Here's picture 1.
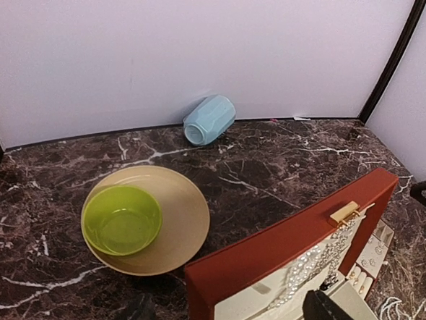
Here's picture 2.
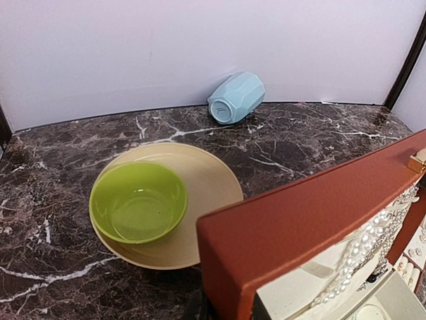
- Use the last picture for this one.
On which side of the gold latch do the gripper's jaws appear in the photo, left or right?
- left
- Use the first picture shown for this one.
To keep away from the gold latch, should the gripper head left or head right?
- left
